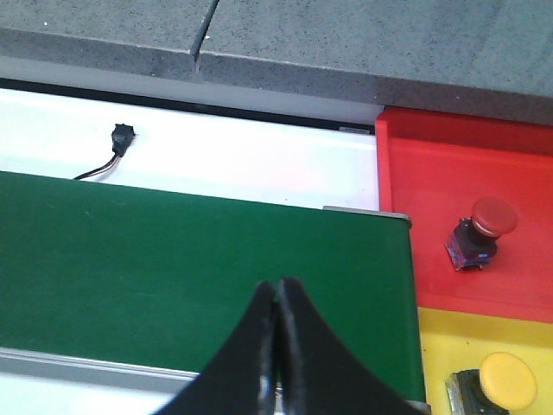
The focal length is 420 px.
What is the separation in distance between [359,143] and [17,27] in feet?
1.335

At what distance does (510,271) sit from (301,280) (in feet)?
0.757

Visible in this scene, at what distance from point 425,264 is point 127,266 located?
28.1 centimetres

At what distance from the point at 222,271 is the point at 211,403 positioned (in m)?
0.276

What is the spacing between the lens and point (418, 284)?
1.350 feet

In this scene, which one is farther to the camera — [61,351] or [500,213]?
[500,213]

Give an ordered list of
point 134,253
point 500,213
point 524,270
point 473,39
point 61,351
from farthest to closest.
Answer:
1. point 473,39
2. point 524,270
3. point 500,213
4. point 134,253
5. point 61,351

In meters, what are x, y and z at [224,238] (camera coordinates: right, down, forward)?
(-0.041, 0.034, 0.353)

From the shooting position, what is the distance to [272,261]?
34.3cm

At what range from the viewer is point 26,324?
0.302 metres

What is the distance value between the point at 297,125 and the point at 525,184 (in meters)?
0.276

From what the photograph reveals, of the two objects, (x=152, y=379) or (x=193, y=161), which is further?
(x=193, y=161)

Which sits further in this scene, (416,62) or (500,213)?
(416,62)

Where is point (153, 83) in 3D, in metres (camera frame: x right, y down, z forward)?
(-0.146, -0.138, 0.518)

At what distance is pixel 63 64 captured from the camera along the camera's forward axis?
50.5 cm

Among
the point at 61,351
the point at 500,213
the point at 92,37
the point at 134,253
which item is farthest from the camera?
the point at 92,37

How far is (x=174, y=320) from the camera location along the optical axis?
1.019 ft

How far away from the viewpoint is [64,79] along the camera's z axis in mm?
531

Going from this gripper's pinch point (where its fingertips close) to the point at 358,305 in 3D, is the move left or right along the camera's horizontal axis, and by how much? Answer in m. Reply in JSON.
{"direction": "right", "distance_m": 0.061}

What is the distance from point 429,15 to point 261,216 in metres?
0.361

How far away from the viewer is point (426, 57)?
47.9 centimetres

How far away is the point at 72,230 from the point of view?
349 millimetres

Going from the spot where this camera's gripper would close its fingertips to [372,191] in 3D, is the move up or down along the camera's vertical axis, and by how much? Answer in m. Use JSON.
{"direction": "up", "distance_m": 0.039}

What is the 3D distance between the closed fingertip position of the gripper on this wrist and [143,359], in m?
0.215

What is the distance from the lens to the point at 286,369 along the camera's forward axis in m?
0.084

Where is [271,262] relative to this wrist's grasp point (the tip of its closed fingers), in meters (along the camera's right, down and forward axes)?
(-0.005, 0.020, 0.226)

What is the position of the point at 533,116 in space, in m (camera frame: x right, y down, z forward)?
(0.285, -0.089, 0.471)
